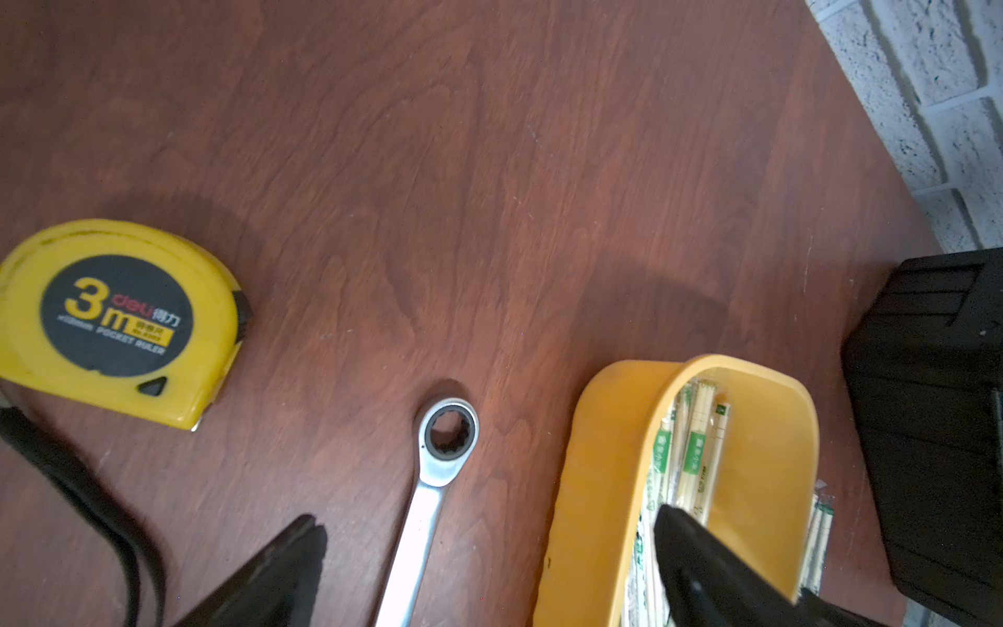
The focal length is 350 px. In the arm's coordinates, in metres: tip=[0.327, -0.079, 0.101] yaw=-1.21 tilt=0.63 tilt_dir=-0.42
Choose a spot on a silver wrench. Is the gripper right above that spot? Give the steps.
Silver wrench: pixel (440, 460)
Spot straight below the gripper: (421, 427)
Gap right in the picture ~ 0.009 m
Gap up in the picture ~ -0.016 m
Picture right, in the arm's axes = (cos(yaw), sin(yaw)) = (cos(-1.21), sin(-1.21)) = (0.353, -0.936)
Picture up, in the arm's axes = (-sin(yaw), cos(yaw)) = (0.936, 0.353)
Move = gap right * picture right + gap up * picture up = 0.009 * (0.353, -0.936) + (-0.016) * (0.936, 0.353) = (-0.012, -0.014) m
New position = tip + move = (0.327, -0.079) + (-0.012, -0.014) = (0.315, -0.093) m
Length of the move = sqrt((-0.012)**2 + (-0.014)**2) = 0.018 m
Lined up (within 0.02 m)? 0.018 < 0.02, so yes
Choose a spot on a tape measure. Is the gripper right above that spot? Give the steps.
Tape measure: pixel (127, 312)
Spot straight below the gripper: (421, 427)
Gap right in the picture ~ -0.094 m
Gap up in the picture ~ 0.051 m
Picture right, in the arm's axes = (cos(yaw), sin(yaw)) = (cos(-1.21), sin(-1.21)) = (0.353, -0.936)
Picture up, in the arm's axes = (-sin(yaw), cos(yaw)) = (0.936, 0.353)
Move = gap right * picture right + gap up * picture up = -0.094 * (0.353, -0.936) + 0.051 * (0.936, 0.353) = (0.015, 0.106) m
New position = tip + move = (0.327, -0.079) + (0.015, 0.106) = (0.342, 0.027) m
Length of the move = sqrt(0.015**2 + 0.106**2) = 0.107 m
Lined up (within 0.02 m)? 0.107 >= 0.02, so no
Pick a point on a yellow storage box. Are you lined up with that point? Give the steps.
Yellow storage box: pixel (760, 508)
Spot straight below the gripper: (421, 427)
Gap right in the picture ~ 0.235 m
Gap up in the picture ~ -0.082 m
Picture right, in the arm's axes = (cos(yaw), sin(yaw)) = (cos(-1.21), sin(-1.21)) = (0.353, -0.936)
Picture up, in the arm's axes = (-sin(yaw), cos(yaw)) = (0.936, 0.353)
Move = gap right * picture right + gap up * picture up = 0.235 * (0.353, -0.936) + (-0.082) * (0.936, 0.353) = (0.006, -0.249) m
New position = tip + move = (0.327, -0.079) + (0.006, -0.249) = (0.333, -0.328) m
Length of the move = sqrt(0.006**2 + (-0.249)**2) = 0.249 m
Lined up (within 0.02 m)? 0.249 >= 0.02, so no
